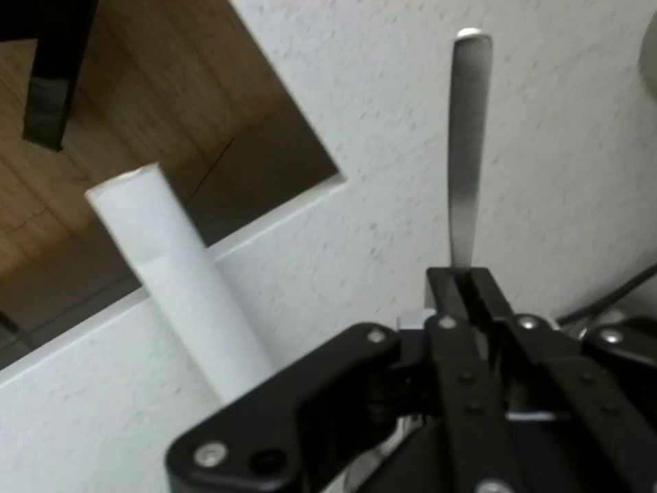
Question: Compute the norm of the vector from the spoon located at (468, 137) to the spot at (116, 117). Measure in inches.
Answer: 49.4 in.

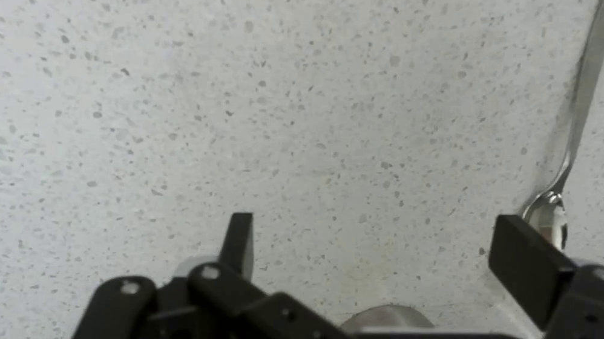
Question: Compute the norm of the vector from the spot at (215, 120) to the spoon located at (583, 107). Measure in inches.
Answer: 8.0 in.

